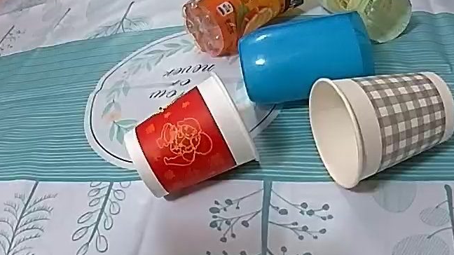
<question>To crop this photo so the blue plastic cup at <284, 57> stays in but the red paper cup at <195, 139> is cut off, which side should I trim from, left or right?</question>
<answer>Left.</answer>
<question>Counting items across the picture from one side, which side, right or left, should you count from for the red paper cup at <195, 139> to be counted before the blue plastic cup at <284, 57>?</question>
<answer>Left.</answer>
